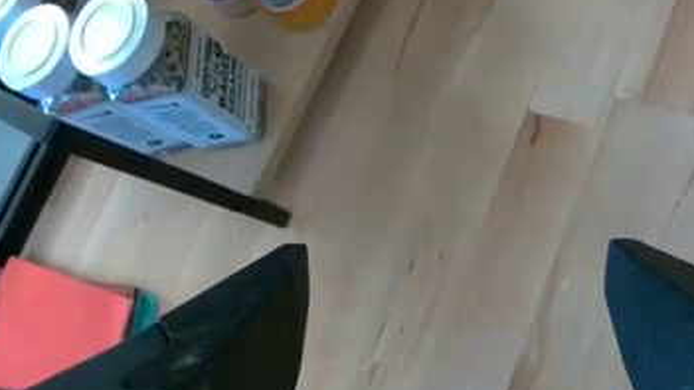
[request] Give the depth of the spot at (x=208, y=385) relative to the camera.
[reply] Approx. 68mm
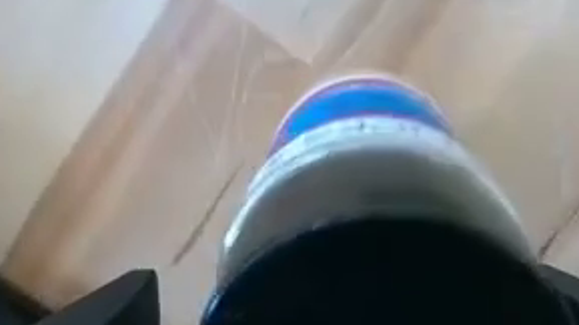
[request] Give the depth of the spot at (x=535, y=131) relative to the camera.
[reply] Approx. 176mm
